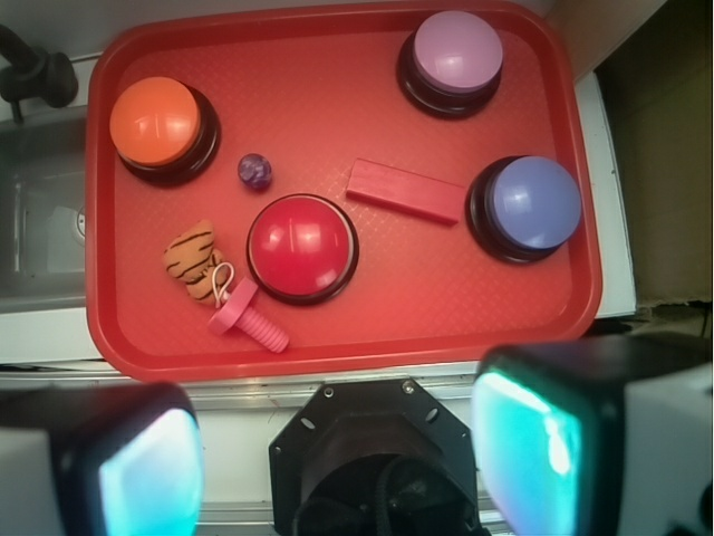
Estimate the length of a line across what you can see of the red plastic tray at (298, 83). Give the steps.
Actual size ~ 40.9 cm
Opposite edges: (87, 207), (586, 169)
Size in the image = sqrt((586 - 87)**2 + (207 - 169)**2) = 500 px
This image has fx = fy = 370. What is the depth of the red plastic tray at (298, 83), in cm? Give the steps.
Distance from the camera = focal length * actual size / size in the image = 370 * 40.9 / 500 = 30.3 cm
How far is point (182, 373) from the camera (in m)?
0.28
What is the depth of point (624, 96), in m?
0.30
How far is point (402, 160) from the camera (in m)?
0.30
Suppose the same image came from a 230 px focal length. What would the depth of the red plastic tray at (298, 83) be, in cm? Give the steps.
Distance from the camera = focal length * actual size / size in the image = 230 * 40.9 / 500 = 18.8 cm
